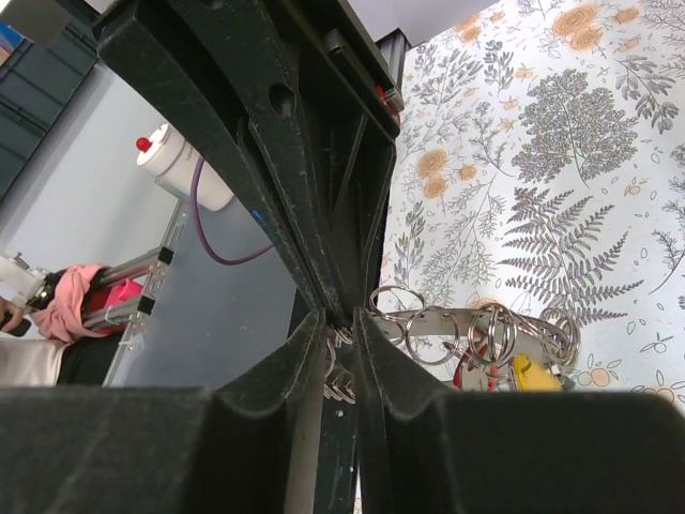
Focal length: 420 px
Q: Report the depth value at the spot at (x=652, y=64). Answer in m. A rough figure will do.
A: 0.38 m
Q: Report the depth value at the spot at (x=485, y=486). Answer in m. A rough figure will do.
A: 0.03 m
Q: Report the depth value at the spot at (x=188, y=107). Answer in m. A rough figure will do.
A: 0.14 m
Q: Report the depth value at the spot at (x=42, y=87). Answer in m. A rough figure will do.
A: 2.03 m
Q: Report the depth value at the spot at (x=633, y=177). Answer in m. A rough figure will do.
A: 0.34 m
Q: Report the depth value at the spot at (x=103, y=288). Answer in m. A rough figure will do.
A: 0.95 m
